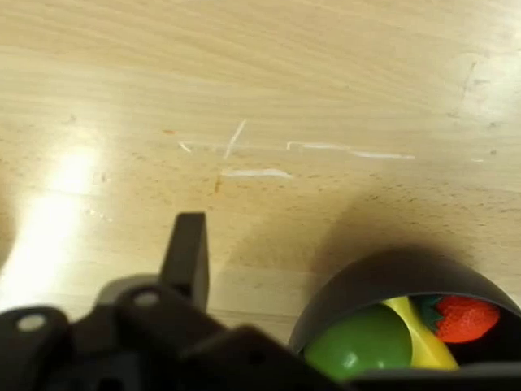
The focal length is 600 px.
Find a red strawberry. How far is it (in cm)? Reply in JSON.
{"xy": [468, 314], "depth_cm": 39.5}
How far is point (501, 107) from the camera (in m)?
0.338
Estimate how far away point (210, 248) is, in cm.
38.1
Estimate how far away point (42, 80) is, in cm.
31.3
